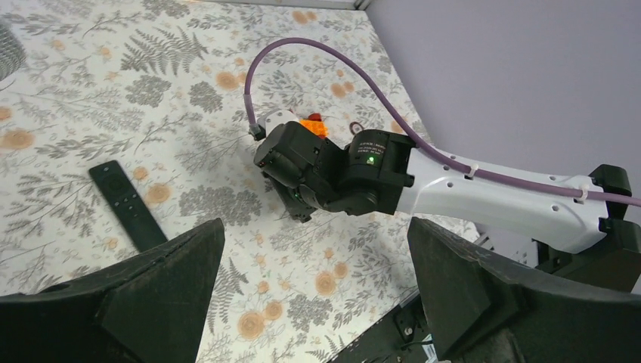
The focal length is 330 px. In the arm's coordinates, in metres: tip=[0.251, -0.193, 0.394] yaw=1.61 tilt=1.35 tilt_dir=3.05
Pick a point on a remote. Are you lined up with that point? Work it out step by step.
Remote: pixel (107, 174)
Going straight down, the gripper lands at: (177, 300)
Offset right in the image ≈ -0.121 m
Offset up in the image ≈ 0.155 m
Image right, in the arm's axes = (cos(yaw), sin(yaw)) = (cos(1.61), sin(1.61)) = (-0.039, 0.999)
Image up, in the arm's axes = (-sin(yaw), cos(yaw)) = (-0.999, -0.039)
Move = offset right × image right + offset up × image up = -0.121 × (-0.039, 0.999) + 0.155 × (-0.999, -0.039) = (-0.150, -0.127) m
Target = tip + move = (0.251, -0.193) + (-0.150, -0.127) = (0.101, -0.320) m
Length of the move = √((-0.150)² + (-0.127)²) = 0.197 m
Lined up (within 0.02 m)? 0.197 ≥ 0.02, so no
